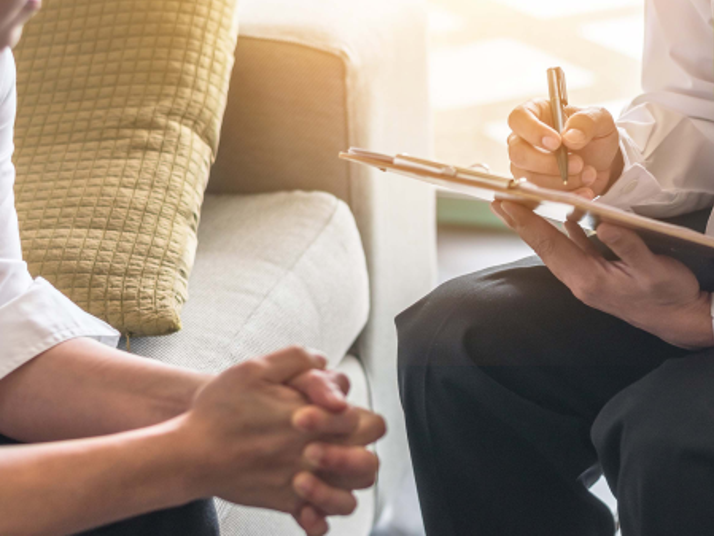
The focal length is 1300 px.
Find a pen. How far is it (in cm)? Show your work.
Position in the image: (558, 115)
Edge pixels: (555, 67), (563, 183)
Span in the image = √((563 - 555)² + (183 - 67)²) = 116 px
Real span ≈ 11.1 cm
Distance = focal length · real span / span in the image = 1300 · 11.1 / 116 = 124.4 cm
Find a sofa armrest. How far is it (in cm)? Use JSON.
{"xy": [328, 108], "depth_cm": 149.6}
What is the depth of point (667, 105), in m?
1.337
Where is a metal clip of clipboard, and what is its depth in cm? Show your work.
Position in the image: (454, 172)
Edge pixels: (393, 159), (516, 185)
Span in the image = √((516 - 393)² + (185 - 159)²) = 126 px
Real span ≈ 9.9 cm
Distance = focal length · real span / span in the image = 1300 · 9.9 / 126 = 102.1 cm
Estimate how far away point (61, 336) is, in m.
1.110
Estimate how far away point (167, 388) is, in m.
1.050
